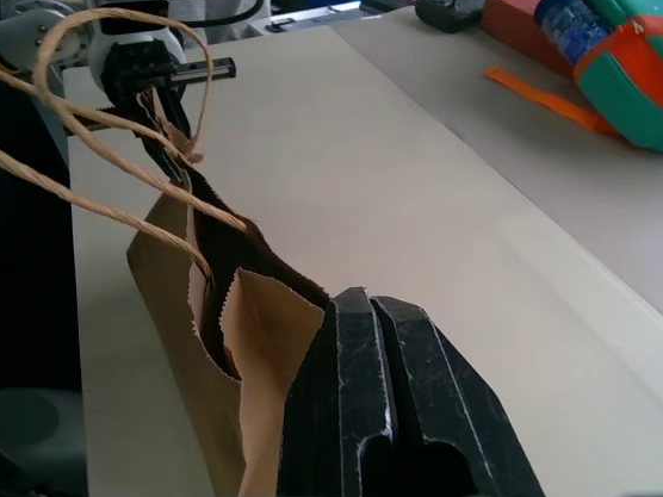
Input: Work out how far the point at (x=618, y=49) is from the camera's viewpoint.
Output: 43.7 cm
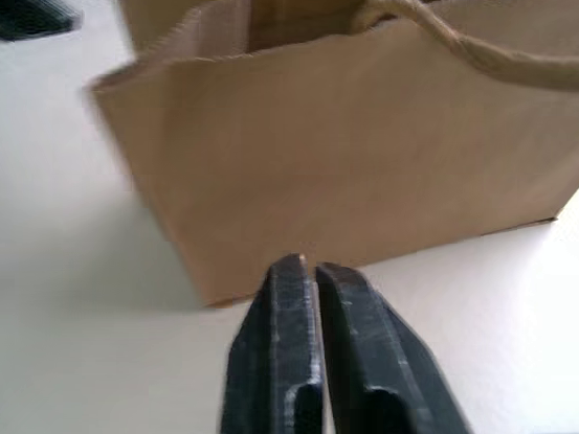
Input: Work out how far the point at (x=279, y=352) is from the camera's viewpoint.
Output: 6.1 cm
